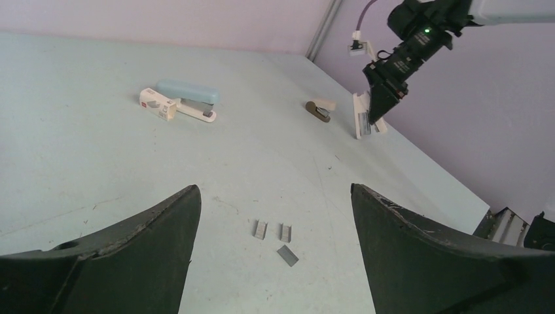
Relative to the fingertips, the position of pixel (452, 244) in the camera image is lower.
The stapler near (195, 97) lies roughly 35.9 cm from the fingertips.
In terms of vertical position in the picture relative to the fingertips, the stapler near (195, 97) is further up.
